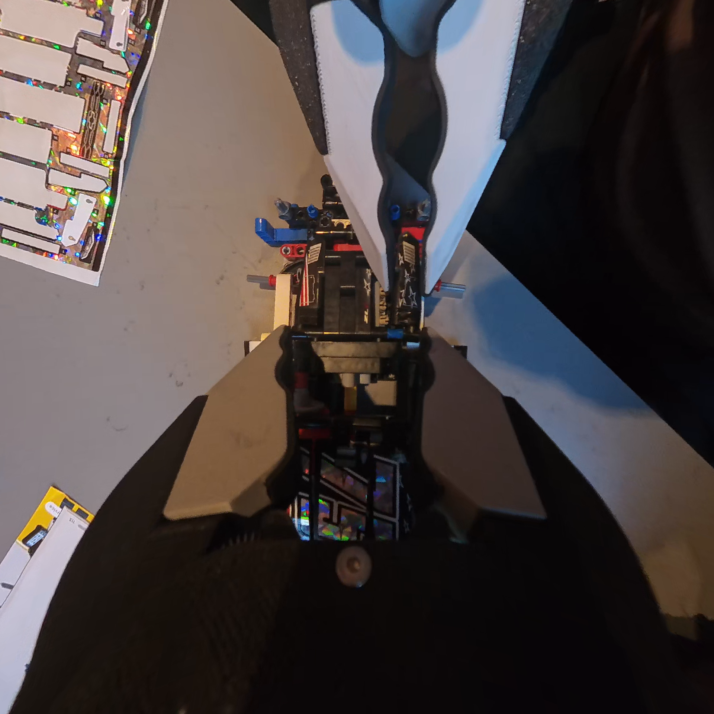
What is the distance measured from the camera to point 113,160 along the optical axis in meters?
0.20

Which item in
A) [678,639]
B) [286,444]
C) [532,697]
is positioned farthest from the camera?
[678,639]

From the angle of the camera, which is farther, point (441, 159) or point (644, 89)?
point (644, 89)

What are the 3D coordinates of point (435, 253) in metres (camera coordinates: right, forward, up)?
(0.034, 0.129, 0.045)

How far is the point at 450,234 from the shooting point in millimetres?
126

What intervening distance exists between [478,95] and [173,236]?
198 millimetres

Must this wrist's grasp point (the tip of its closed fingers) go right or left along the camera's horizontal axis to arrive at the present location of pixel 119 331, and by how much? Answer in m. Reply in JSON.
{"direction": "left", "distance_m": 0.167}

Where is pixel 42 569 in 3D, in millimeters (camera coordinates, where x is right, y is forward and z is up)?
(-235, 224, -158)

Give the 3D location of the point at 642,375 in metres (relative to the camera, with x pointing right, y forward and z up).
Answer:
(0.269, 0.283, -0.017)

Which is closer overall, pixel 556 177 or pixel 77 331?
pixel 77 331

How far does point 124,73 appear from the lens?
0.653ft

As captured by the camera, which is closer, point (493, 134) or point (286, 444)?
point (286, 444)

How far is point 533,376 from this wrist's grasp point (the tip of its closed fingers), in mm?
125

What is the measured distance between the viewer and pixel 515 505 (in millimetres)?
63

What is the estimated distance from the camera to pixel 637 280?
0.27m

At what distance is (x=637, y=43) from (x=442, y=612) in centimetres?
39.8

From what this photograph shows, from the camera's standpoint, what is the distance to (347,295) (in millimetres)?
153

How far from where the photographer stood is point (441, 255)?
0.13 meters

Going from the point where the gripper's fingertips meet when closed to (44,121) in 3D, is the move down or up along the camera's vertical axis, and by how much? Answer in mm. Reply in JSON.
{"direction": "up", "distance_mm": 145}

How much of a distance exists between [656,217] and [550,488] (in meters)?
0.27

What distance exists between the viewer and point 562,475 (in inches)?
2.70

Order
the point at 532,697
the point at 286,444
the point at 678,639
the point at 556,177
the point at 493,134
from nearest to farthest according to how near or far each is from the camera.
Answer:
the point at 532,697, the point at 286,444, the point at 493,134, the point at 678,639, the point at 556,177

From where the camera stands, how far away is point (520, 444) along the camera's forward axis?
0.08m

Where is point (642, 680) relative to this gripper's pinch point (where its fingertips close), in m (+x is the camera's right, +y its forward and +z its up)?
(0.040, -0.111, -0.060)

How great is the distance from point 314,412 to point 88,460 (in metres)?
0.20

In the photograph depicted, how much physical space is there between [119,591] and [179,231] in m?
0.22

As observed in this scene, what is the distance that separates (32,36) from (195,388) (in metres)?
0.26
